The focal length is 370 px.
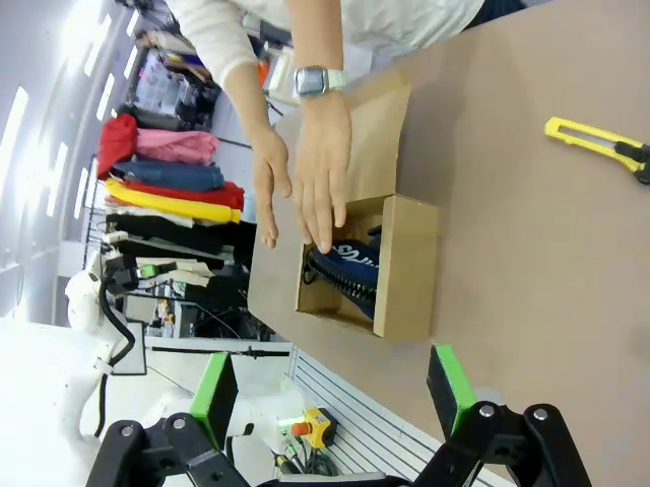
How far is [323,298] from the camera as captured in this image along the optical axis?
2.174ft

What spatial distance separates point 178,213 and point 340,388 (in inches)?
55.04

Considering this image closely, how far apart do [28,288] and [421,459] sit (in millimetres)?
4943

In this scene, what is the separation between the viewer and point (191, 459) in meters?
0.082

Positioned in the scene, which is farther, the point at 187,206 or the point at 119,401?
the point at 187,206

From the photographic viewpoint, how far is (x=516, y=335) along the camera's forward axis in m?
0.367

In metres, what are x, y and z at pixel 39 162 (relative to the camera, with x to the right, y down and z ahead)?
(-3.466, -1.059, 3.400)

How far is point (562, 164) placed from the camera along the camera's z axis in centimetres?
33.6

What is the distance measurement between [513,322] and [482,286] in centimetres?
6.1

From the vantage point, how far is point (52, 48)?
2.769 m

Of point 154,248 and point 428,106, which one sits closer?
point 428,106

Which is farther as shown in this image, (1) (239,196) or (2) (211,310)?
(2) (211,310)

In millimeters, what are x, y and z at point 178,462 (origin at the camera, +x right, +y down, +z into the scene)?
(-43, 63, 90)

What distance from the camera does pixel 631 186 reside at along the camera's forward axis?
0.264 meters

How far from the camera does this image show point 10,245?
112.91 inches

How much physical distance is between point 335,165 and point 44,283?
564.8cm

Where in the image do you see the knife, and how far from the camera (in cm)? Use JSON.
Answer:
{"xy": [599, 145], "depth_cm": 28.9}

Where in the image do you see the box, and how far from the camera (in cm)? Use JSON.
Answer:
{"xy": [405, 268], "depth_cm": 46.1}

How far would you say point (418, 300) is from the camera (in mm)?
473
